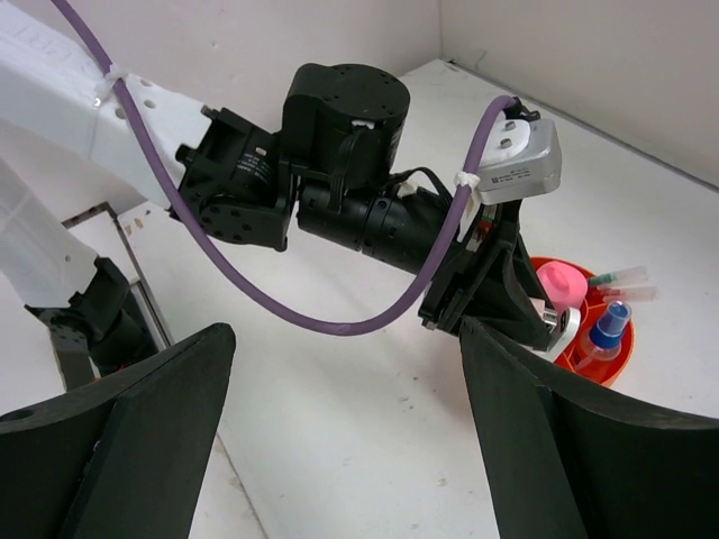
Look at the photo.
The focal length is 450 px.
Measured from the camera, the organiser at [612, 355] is 35.6 centimetres away.
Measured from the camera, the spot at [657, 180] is 61.8 centimetres away.
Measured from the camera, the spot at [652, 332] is 47.9 centimetres away.
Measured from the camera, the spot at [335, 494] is 42.0 centimetres away.
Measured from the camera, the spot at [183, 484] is 10.8 centimetres away.
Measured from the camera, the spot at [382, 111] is 23.9 centimetres away.
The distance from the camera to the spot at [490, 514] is 39.2 centimetres.
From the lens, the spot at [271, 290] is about 58.7 centimetres away.
